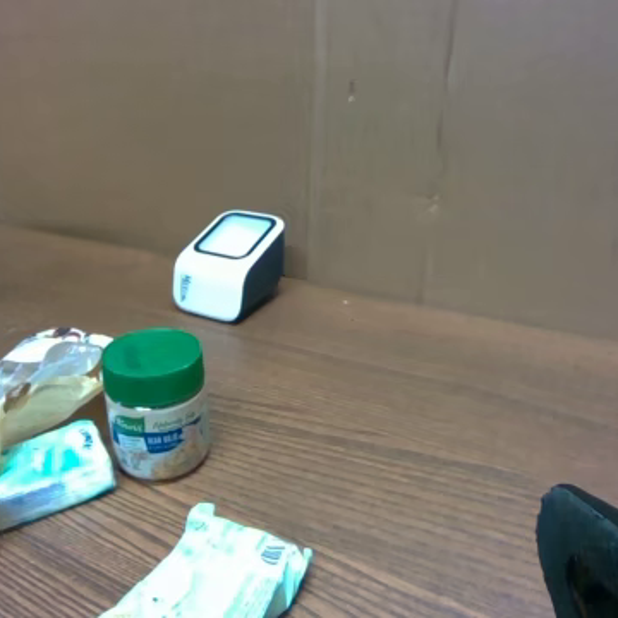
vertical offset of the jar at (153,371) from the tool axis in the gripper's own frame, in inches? down 4.2
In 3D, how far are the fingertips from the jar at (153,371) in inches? 10.2
